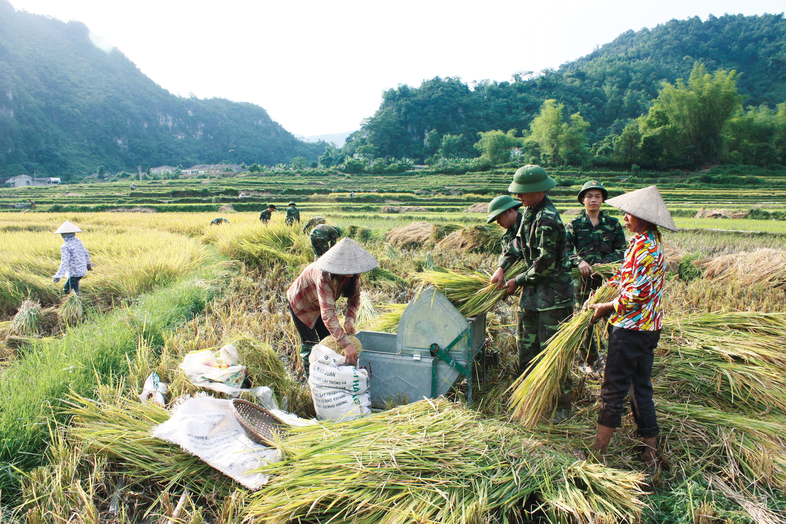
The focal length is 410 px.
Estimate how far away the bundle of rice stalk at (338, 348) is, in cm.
254.5
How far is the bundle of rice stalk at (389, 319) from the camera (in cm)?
318.8
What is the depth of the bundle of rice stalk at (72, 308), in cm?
456.6
